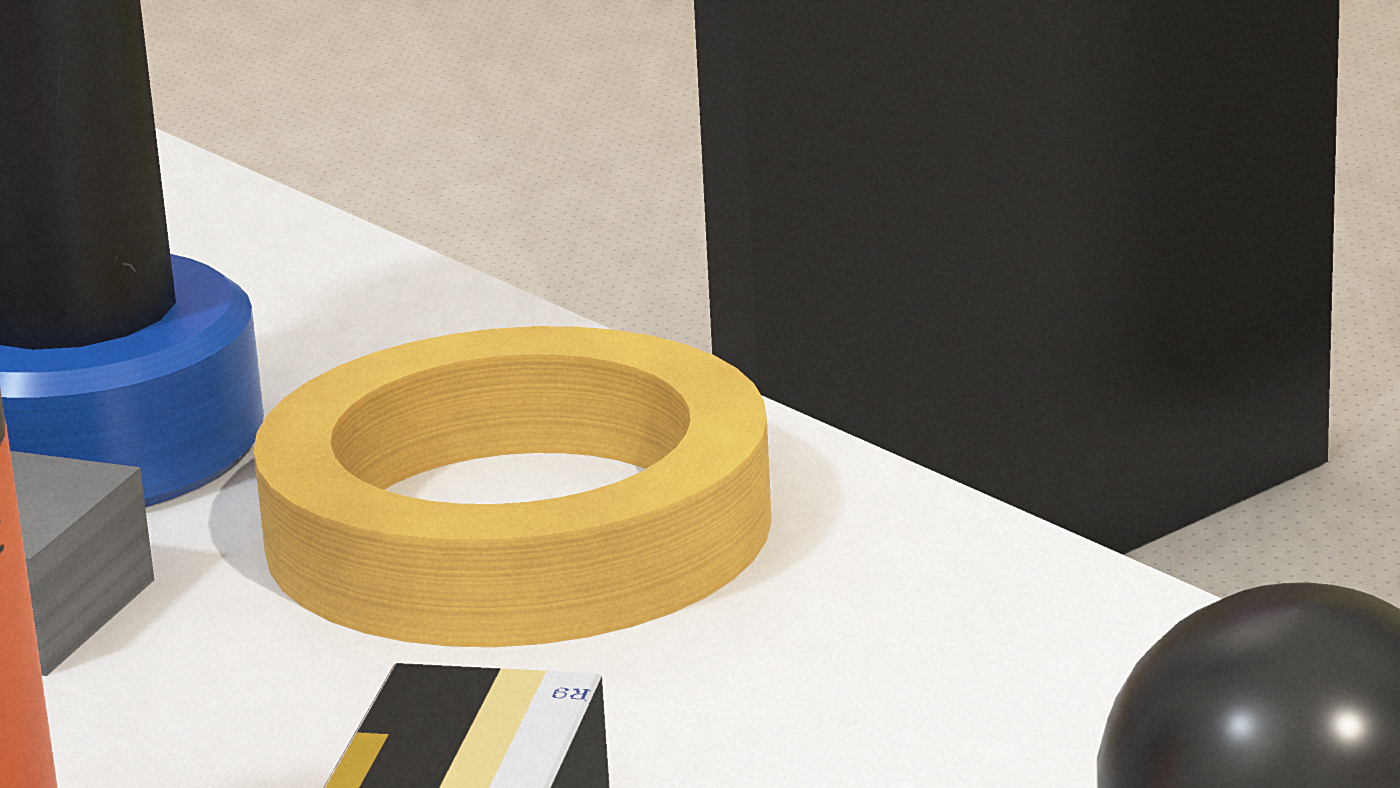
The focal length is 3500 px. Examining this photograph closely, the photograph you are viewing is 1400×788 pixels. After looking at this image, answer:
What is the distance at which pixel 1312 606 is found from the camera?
1.818 ft

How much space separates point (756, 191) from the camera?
230.5 cm

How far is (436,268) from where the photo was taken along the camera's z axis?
888 mm

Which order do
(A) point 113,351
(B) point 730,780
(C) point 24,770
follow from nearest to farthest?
(C) point 24,770 < (B) point 730,780 < (A) point 113,351

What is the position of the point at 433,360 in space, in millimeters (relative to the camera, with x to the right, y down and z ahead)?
(-59, -7, 772)

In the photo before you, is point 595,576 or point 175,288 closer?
point 595,576

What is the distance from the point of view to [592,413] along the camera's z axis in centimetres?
77.5

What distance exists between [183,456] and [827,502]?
0.462 ft

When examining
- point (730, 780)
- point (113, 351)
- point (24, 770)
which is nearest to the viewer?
point (24, 770)

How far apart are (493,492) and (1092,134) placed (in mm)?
1776

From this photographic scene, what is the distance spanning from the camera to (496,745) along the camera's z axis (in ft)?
1.889

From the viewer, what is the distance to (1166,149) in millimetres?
2554

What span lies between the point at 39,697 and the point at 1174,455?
2.144 metres

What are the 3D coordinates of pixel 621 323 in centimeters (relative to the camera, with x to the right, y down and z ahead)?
(-7.0, -6.3, 312.9)

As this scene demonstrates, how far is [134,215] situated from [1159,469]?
1.955 meters

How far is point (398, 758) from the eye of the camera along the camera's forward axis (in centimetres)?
57.3

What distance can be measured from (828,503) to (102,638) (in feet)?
0.514

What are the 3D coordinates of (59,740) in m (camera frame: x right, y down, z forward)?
(-0.123, 0.067, 0.672)

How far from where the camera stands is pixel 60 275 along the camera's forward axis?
75.4cm

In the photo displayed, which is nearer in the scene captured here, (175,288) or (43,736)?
(43,736)

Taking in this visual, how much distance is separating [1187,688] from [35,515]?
26.2cm

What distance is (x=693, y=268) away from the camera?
10.636ft

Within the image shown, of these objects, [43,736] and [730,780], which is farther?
[730,780]
